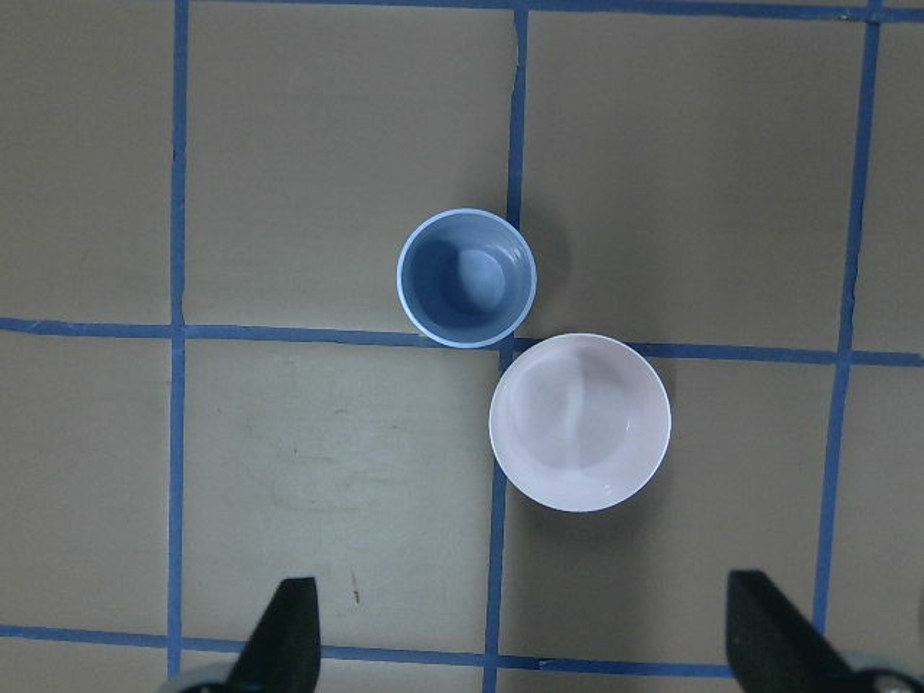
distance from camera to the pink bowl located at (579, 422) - 19.0 in
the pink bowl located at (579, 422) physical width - 4.9 in
